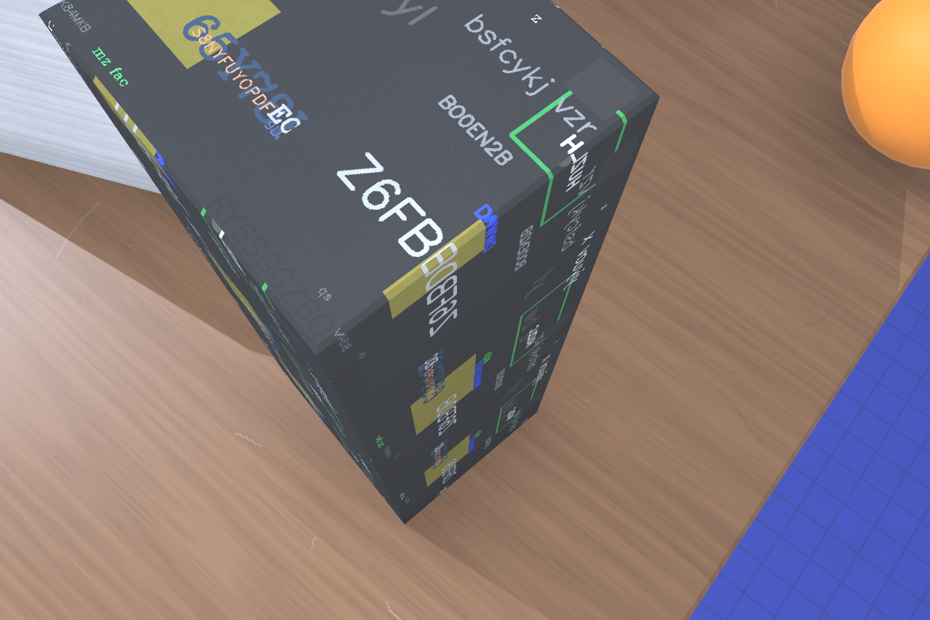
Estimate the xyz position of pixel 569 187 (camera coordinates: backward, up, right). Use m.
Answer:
(-0.122, 0.019, 0.017)

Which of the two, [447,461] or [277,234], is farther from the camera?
[447,461]

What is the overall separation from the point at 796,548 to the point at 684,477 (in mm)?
956

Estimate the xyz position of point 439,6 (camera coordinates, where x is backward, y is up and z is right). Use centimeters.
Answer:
(-12.4, 4.9, -0.4)

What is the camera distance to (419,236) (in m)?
0.108

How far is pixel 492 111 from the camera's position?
0.116m

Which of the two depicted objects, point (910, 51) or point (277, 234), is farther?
point (910, 51)

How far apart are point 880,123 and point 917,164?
26 mm

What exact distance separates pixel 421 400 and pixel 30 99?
221 mm

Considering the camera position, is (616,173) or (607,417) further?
(607,417)

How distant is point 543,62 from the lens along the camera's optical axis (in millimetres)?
120

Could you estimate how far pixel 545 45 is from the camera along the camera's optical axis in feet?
0.398

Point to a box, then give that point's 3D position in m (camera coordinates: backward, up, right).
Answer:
(381, 195), at (-0.111, 0.016, -0.012)

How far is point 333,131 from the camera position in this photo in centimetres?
11.5

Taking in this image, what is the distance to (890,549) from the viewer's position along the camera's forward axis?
111.5 cm

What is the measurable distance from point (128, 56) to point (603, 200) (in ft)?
0.271

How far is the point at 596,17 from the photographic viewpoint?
37.3 cm

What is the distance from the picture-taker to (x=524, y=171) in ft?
0.369
